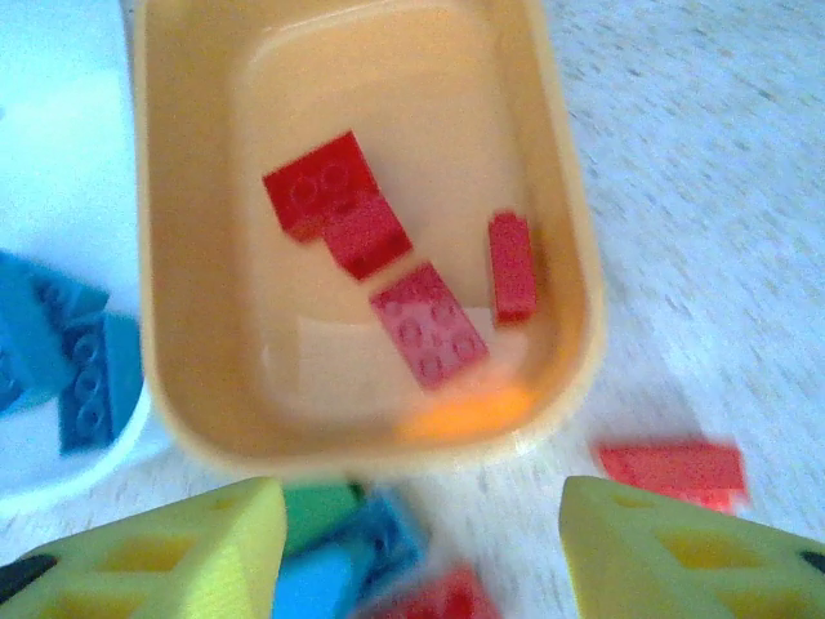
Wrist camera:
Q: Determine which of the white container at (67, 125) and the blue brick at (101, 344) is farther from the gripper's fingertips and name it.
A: The white container
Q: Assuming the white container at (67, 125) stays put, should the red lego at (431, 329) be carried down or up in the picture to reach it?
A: Up
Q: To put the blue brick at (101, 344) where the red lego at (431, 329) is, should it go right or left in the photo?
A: Right
